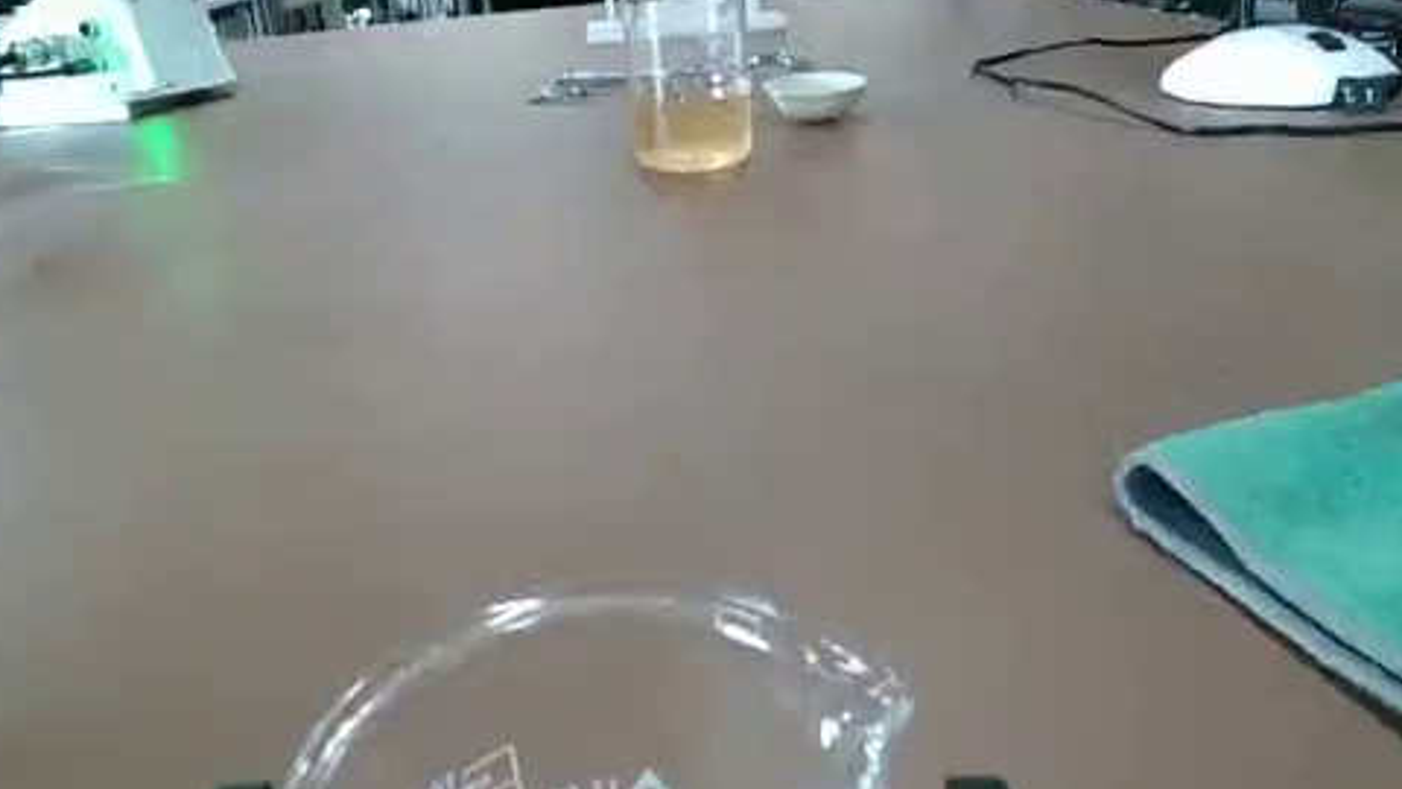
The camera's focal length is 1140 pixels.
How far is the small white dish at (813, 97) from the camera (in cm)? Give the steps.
Actual span ~ 5.8 cm
Edges: (769, 96), (860, 96)
Span in the image = 860 - 769 = 91 px
Distance = focal length * actual span / span in the image = 1140 * 5.8 / 91 = 72.7 cm
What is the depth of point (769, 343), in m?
0.40
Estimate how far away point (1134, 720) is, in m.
0.21
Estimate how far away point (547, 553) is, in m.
0.28
